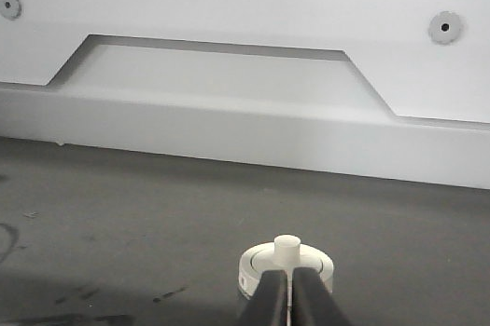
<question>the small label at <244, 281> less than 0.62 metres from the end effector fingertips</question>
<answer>yep</answer>
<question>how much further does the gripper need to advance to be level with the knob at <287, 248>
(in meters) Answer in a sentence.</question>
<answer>The knob at <287, 248> lies ahead of the gripper tips, along the gripper axis, by 0.239 metres.</answer>
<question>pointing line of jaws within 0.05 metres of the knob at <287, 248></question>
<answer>nope</answer>
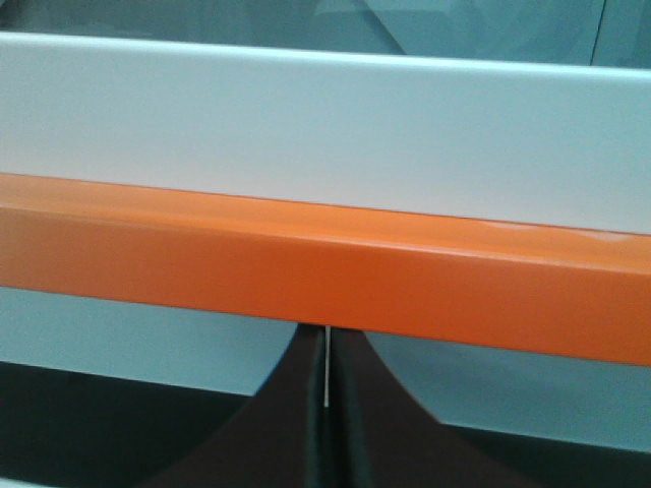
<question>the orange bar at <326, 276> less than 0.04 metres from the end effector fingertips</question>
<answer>yep</answer>
